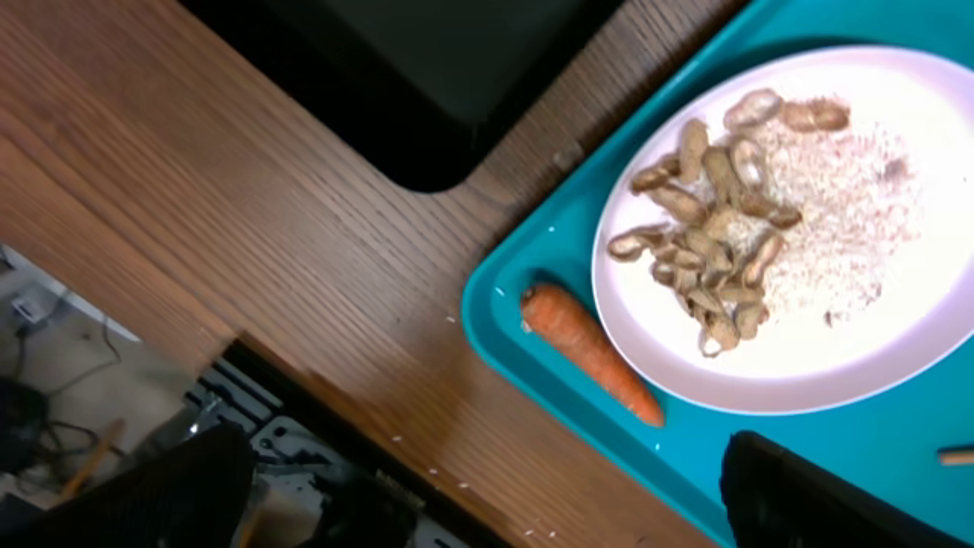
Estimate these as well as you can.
which way from the gripper is the teal serving tray seen at column 874, row 440 in the image, left or right? -> right
For avoiding the plate seen at column 813, row 364, which lateral direction is correct for the gripper? -> left
